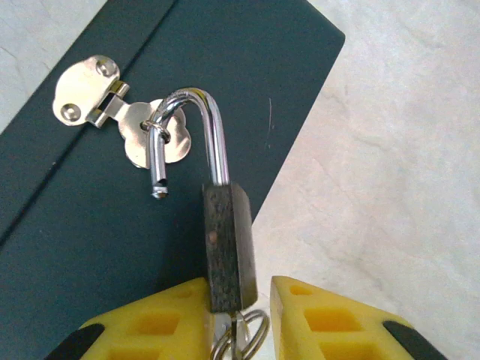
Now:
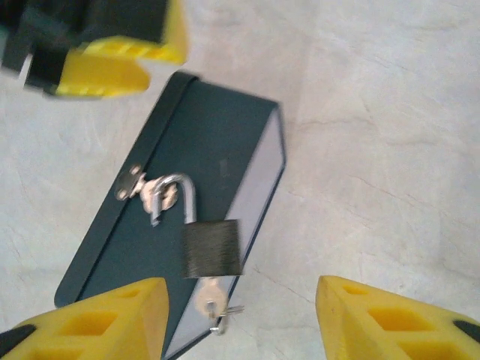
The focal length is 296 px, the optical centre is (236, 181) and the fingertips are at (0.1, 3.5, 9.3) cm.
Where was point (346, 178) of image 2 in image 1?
[308, 159]
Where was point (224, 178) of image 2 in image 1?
[269, 130]
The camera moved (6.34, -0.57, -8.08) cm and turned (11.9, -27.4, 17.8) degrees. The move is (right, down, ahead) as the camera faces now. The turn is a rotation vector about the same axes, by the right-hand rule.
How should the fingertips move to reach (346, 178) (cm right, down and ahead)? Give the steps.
Same point in image 1: (308, 159)
Lens distortion: small
Without the rotation = (308, 159) rotated by (-11.9, 27.4, -17.8) degrees = (487, 170)
Shift in x = 487 - 346 = 141 px
Pixels from centre = 487 - 236 = 251 px
Depth = (focal length * move right - pixels from centre * move ahead) / shift = (296 * 6.34 - 251 * (-8.08)) / 141 = (1876.64 - (-2028.08)) / 141 = 3904.72 / 141 = 27.7 cm
Right of the camera = (x - centre x) * depth / focal length = (346 - 236) * 27.7 / 296 = 10.3 cm
Down from the camera = (y - centre y) * depth / focal length = (178 - 181) * 27.7 / 296 = -0.3 cm
Offset = (right, down, depth) - fingertips = (10.3, -0.3, 27.7) - (0.1, 3.5, 9.3) = (10.2, -3.8, 18.4) cm
Would closing now pinch that exact spot? no
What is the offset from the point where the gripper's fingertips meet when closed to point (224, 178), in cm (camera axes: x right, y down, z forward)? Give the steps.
Same point in image 1: (269, 130)
Lens distortion: small
Without the rotation = (269, 130) rotated by (-11.9, 27.4, -17.8) degrees = (418, 155)
Shift in x = 418 - 224 = 194 px
Pixels from centre = 418 - 236 = 182 px
Depth = (focal length * move right - pixels from centre * move ahead) / shift = (296 * 6.34 - 182 * (-8.08)) / 194 = (1876.64 - (-1470.56)) / 194 = 3347.2 / 194 = 17.3 cm
Right of the camera = (x - centre x) * depth / focal length = (224 - 236) * 17.3 / 296 = -0.7 cm
Down from the camera = (y - centre y) * depth / focal length = (178 - 181) * 17.3 / 296 = -0.2 cm
Offset = (right, down, depth) - fingertips = (-0.7, -0.2, 17.3) - (0.1, 3.5, 9.3) = (-0.8, -3.7, 8.0) cm
Would closing now pinch that exact spot? no
